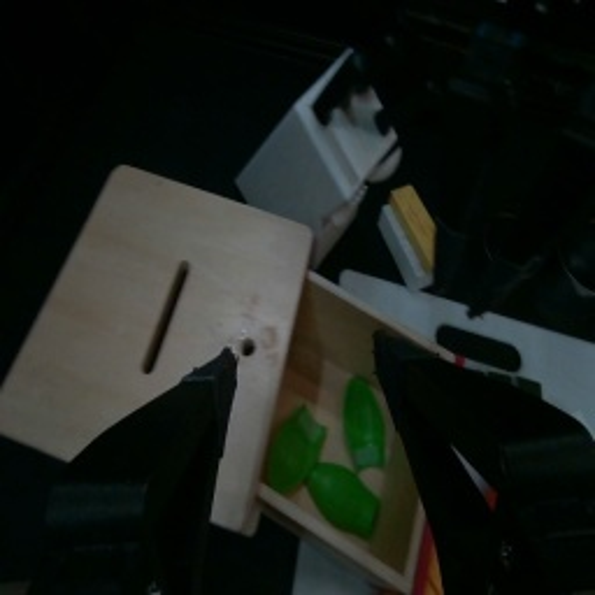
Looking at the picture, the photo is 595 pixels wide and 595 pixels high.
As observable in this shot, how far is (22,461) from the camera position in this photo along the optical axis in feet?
0.972

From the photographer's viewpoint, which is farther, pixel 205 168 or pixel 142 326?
pixel 205 168

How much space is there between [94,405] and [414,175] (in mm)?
372

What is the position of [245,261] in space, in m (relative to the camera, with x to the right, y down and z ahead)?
(-0.033, -0.018, 0.223)

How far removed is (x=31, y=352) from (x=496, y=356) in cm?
36.6

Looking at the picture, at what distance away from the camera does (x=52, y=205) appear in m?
0.378

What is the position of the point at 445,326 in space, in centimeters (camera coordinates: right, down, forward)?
(14.2, 1.9, 35.3)

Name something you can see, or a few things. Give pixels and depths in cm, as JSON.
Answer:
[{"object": "drawer", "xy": [338, 456], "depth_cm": 30.4}]

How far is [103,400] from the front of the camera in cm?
18.4

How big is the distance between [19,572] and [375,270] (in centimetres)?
35.2

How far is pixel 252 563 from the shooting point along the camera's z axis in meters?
0.283

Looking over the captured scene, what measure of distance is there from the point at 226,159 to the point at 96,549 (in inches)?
15.14

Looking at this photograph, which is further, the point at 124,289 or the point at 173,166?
the point at 173,166

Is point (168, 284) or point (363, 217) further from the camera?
point (363, 217)

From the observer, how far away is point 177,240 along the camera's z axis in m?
0.225

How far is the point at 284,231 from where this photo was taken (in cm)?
23.3

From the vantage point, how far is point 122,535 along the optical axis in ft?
0.222

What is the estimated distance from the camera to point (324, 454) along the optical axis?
0.304 meters
